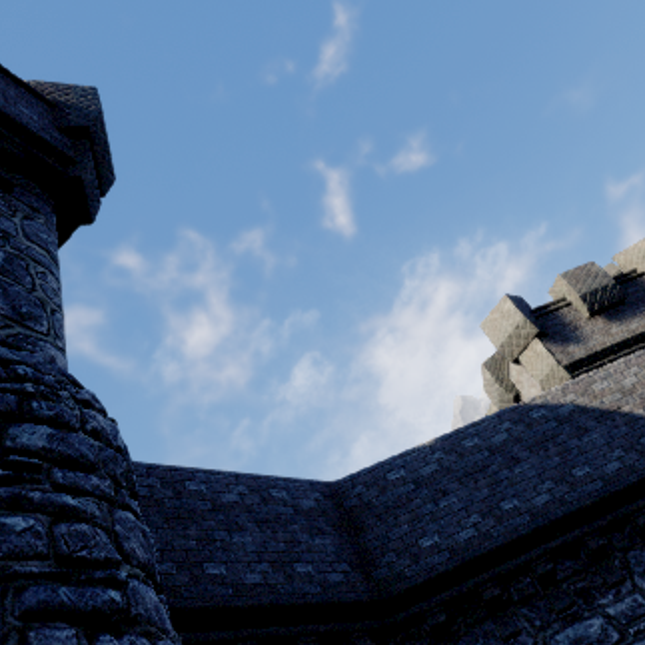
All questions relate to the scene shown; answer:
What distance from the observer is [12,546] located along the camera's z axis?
480 centimetres

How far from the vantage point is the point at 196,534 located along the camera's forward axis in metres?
9.49

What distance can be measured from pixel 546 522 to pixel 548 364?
8560mm

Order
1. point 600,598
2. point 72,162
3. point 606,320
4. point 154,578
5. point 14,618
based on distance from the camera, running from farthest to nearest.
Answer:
point 606,320 → point 72,162 → point 600,598 → point 154,578 → point 14,618

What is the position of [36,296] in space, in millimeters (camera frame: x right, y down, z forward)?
(-3471, -269, 8414)

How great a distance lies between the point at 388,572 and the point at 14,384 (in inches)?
269

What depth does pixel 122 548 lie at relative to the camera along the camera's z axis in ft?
18.5

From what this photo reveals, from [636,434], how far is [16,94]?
1228 centimetres

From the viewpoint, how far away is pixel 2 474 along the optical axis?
17.8 feet

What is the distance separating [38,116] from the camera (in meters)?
11.4

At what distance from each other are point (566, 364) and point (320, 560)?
10.9 metres

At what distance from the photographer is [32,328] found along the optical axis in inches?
310

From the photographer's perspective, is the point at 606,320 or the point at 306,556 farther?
the point at 606,320

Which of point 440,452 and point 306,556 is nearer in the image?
point 306,556

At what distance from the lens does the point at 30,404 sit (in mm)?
6373

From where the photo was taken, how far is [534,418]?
39.7 feet

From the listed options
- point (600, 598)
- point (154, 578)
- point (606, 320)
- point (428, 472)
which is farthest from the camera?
point (606, 320)

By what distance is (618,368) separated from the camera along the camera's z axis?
41.0 ft

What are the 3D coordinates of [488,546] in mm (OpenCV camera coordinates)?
(2873, 3864, 10448)

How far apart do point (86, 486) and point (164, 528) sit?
12.1ft

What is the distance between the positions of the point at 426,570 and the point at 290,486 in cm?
279

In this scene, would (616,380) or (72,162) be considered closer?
(72,162)

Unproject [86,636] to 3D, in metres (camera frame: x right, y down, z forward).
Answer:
(-1.63, 2.23, 4.56)
